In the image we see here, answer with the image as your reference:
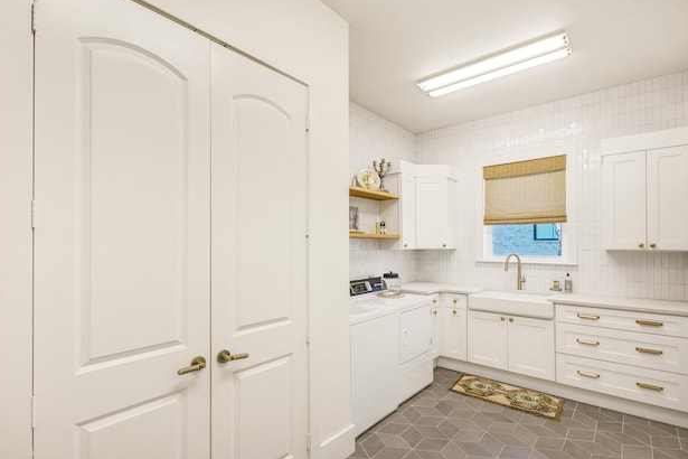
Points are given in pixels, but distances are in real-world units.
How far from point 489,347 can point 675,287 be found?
172 centimetres

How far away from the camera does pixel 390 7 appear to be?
7.50 feet

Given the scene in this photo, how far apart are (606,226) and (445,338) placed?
1.96 m

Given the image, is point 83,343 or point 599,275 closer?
point 83,343

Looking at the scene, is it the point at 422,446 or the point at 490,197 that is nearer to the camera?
the point at 422,446

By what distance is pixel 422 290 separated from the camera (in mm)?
3791

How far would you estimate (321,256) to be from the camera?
214 centimetres

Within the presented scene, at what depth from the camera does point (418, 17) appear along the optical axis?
2.38 metres

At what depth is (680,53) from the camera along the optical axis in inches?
108

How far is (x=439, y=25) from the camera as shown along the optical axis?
8.05 feet

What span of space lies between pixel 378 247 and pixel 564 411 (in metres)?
2.32

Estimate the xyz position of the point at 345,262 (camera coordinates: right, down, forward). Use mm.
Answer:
(10, 229, 2322)

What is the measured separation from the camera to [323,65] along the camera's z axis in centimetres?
221

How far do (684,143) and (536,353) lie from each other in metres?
2.18

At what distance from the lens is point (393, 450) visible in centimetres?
235

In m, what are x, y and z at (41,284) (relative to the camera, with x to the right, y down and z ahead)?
(-1.01, 0.19, 1.14)

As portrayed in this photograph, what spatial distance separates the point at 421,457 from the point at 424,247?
2309 mm

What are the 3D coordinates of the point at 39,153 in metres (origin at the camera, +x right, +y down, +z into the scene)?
(-1.01, -0.25, 1.14)

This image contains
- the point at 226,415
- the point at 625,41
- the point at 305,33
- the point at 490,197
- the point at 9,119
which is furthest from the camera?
the point at 490,197

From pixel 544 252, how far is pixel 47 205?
13.9ft

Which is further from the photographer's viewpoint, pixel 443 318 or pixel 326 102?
pixel 443 318

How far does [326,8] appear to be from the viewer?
7.37 feet

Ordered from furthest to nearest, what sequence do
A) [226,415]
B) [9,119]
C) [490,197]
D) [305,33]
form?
[490,197] > [305,33] > [226,415] > [9,119]
